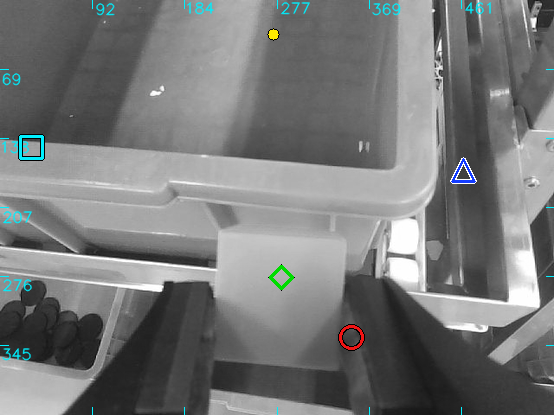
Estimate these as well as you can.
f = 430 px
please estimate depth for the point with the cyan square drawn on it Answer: approx. 0.207 m
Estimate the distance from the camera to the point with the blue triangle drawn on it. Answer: approx. 0.401 m
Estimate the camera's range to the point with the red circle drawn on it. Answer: approx. 0.098 m
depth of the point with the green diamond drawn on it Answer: approx. 0.107 m
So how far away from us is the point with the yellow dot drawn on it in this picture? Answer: approx. 0.466 m
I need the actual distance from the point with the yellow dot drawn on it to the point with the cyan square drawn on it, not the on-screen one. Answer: approx. 0.321 m
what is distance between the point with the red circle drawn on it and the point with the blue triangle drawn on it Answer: approx. 0.345 m
